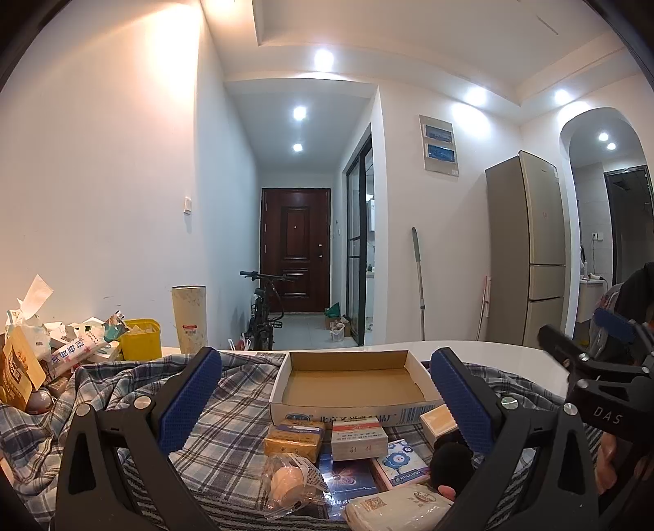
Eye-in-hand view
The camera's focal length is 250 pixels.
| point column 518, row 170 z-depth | 131.4 cm. |
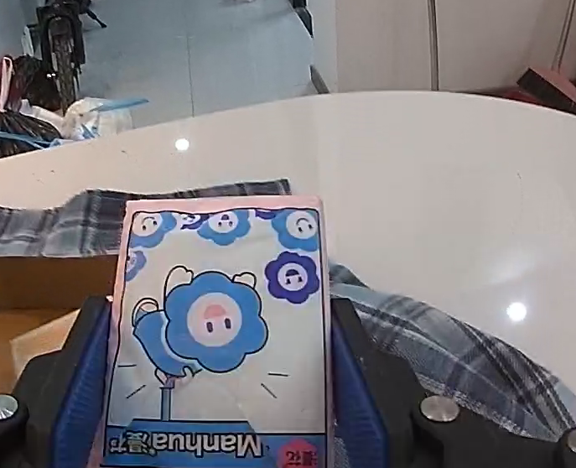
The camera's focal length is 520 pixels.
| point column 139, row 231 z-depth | 11.8 cm. |
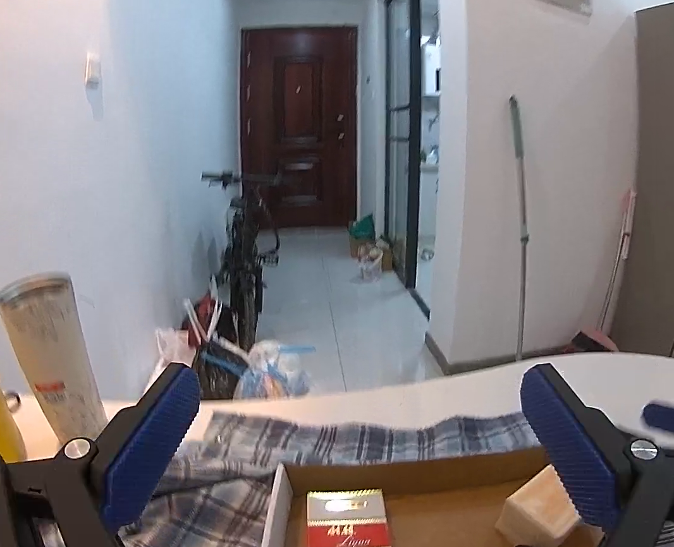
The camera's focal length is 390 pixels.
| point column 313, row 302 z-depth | 246.9 cm. |
